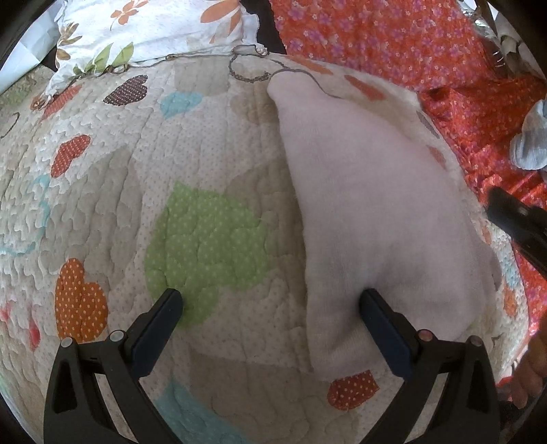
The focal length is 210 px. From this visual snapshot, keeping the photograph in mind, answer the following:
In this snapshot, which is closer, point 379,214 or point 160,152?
point 379,214

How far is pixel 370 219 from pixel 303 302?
2.48 inches

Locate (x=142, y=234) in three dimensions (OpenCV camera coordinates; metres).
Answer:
(-0.086, 0.004, 0.122)

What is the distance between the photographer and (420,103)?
1.315 feet

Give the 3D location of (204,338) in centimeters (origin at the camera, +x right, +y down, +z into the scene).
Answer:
(-3.7, 6.1, 10.1)

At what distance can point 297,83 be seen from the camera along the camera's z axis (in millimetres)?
175

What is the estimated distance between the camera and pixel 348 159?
0.122 meters

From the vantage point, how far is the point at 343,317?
0.103m

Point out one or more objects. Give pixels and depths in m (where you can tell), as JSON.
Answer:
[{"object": "pale pink garment", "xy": [376, 212], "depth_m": 0.111}, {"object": "orange floral cloth", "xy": [393, 38]}, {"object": "heart-patterned quilt", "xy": [103, 191], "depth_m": 0.129}]

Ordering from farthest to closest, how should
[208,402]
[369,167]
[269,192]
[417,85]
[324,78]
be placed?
[417,85] → [324,78] → [269,192] → [369,167] → [208,402]

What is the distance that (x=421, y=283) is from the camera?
0.334 ft

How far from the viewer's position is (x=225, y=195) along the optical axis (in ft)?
0.478

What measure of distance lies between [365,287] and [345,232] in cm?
3.3

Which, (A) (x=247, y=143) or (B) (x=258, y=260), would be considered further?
(A) (x=247, y=143)

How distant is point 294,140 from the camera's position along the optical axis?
0.140 meters

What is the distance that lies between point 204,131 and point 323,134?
0.352 feet

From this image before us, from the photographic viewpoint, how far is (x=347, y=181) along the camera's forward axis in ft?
0.388

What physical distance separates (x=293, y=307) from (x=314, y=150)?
0.329ft
